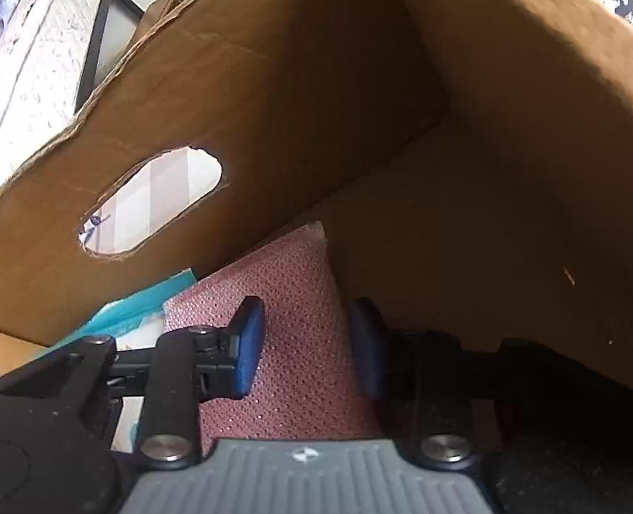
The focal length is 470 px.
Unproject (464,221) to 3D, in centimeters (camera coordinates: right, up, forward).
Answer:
(5.0, 1.1, 15.6)

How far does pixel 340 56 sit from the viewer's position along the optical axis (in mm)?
141

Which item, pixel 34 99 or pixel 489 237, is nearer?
pixel 489 237

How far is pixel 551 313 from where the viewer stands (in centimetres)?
13.0

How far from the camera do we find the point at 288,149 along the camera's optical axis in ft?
0.547

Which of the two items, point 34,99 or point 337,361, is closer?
point 337,361

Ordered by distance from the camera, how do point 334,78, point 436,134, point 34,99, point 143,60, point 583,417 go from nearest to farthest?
point 583,417 < point 143,60 < point 334,78 < point 436,134 < point 34,99

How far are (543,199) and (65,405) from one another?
0.452 ft

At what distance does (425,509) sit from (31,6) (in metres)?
1.342

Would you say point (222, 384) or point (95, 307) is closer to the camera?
point (222, 384)

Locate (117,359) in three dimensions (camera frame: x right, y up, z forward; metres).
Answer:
(-0.038, -0.021, 0.086)

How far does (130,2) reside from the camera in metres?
1.548

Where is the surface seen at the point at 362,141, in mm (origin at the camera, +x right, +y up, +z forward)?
(17, 43, 172)

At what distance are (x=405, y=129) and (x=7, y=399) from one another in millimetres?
156

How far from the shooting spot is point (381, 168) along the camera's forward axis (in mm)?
183

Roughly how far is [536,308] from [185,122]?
0.126 meters

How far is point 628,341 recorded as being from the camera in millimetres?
113

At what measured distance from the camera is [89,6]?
1260mm

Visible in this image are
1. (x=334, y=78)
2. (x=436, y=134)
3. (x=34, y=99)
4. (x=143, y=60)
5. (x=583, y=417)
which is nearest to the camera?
(x=583, y=417)

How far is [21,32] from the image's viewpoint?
2.870 feet

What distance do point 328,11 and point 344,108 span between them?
0.124 feet

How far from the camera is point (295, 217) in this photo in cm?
19.6

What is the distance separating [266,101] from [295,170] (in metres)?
0.034
